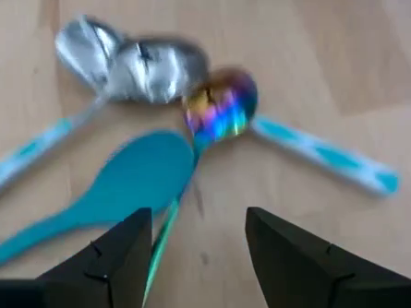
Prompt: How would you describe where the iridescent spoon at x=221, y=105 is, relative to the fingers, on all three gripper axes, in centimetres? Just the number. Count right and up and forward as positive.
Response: (+1.3, +3.4, +4.2)

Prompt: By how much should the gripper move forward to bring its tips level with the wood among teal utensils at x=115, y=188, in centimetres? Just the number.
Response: 3.3

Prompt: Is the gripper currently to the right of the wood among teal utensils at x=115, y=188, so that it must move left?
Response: yep

